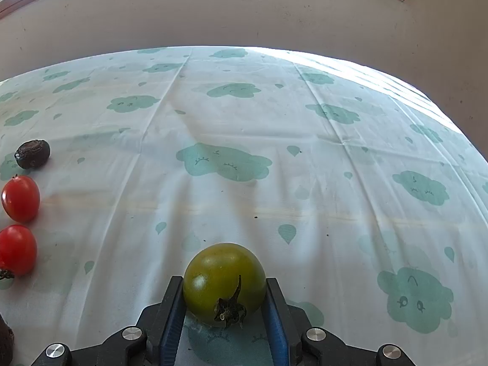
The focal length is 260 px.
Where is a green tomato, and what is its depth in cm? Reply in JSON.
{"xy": [224, 279], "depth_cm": 9.9}
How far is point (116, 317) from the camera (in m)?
0.117
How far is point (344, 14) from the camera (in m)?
0.494
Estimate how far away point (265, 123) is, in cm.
23.6
